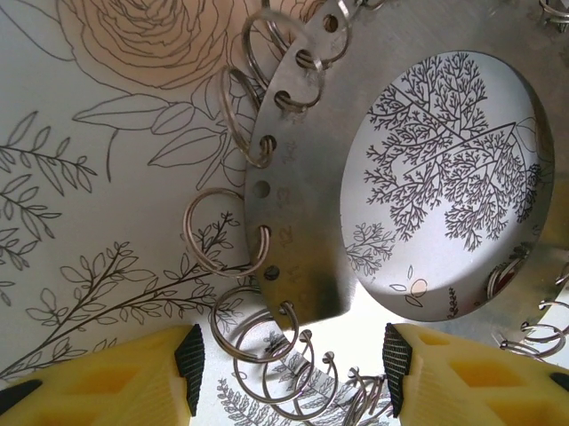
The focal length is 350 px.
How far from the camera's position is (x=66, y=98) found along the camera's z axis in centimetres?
7.2

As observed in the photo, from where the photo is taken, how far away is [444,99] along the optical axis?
4.25 inches

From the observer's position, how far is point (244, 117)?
0.284 feet

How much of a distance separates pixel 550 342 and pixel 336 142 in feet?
0.51

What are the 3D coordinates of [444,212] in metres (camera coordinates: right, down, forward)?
(0.054, 0.000, 0.119)

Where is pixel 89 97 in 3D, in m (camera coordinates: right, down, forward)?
(-0.042, -0.025, 0.073)

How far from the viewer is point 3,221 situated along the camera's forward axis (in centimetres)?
7.3

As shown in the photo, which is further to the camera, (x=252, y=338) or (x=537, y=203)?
(x=537, y=203)

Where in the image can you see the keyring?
[266,243]

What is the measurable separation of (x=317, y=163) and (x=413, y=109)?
36 mm

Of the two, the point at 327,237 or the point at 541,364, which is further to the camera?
the point at 327,237

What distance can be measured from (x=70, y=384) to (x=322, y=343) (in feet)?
0.23

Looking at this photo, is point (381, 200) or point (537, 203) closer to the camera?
point (381, 200)

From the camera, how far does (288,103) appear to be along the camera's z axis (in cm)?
8.9

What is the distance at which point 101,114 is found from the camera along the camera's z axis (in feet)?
0.25

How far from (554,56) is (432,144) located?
2.30 inches

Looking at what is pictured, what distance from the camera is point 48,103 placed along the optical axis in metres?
0.07

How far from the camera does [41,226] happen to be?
2.98 inches
